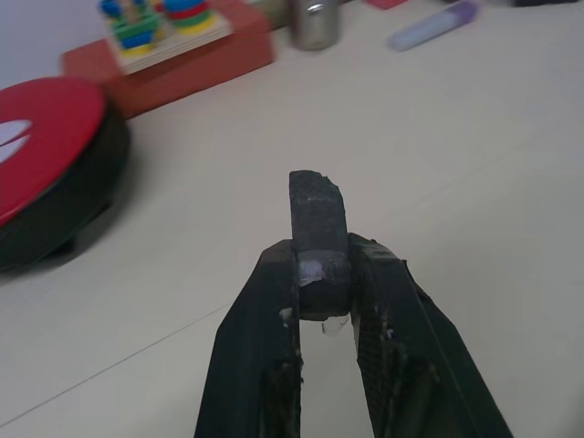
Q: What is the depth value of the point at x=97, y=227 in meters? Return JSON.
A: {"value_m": 0.310}
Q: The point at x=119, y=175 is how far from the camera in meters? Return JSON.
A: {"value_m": 0.304}
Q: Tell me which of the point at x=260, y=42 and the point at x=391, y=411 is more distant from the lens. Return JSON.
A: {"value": "point at x=260, y=42"}
